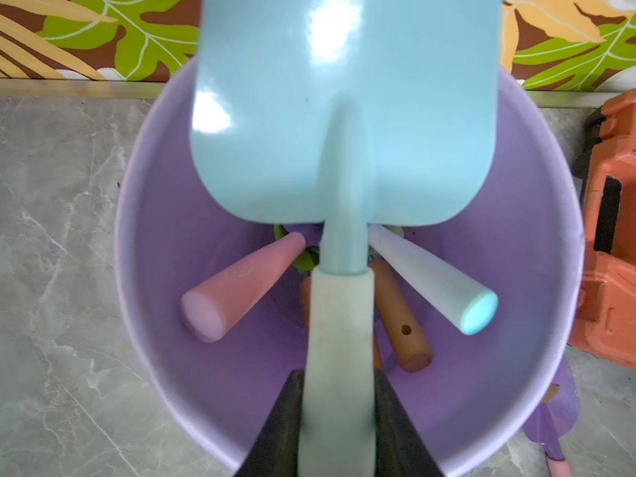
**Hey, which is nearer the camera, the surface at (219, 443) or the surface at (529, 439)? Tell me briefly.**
Should be the surface at (219, 443).

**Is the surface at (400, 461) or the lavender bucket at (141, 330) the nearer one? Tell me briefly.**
Looks like the surface at (400, 461).

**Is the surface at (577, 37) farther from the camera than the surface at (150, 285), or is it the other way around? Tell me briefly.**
The surface at (577, 37) is the farther one.

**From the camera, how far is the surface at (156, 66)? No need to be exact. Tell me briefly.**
The depth is 320 millimetres.

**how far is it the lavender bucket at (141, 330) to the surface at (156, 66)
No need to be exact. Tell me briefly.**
Looks like 326 millimetres.

